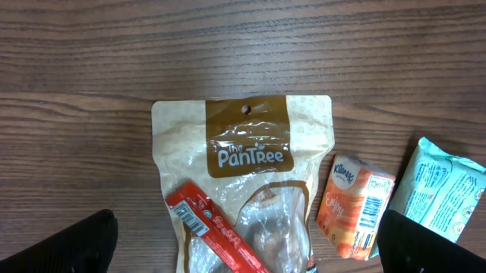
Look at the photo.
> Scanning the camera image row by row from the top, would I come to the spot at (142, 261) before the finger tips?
No
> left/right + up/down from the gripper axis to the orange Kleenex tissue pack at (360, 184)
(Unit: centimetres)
9.0 centimetres to the right / 4.4 centimetres down
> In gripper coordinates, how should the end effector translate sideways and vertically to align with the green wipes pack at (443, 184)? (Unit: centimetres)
18.6 centimetres to the right / 6.8 centimetres down
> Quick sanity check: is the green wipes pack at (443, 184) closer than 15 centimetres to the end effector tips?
No
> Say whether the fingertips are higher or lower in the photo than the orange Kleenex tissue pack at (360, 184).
Lower
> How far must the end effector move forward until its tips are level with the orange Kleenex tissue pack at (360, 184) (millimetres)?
About 84 millimetres
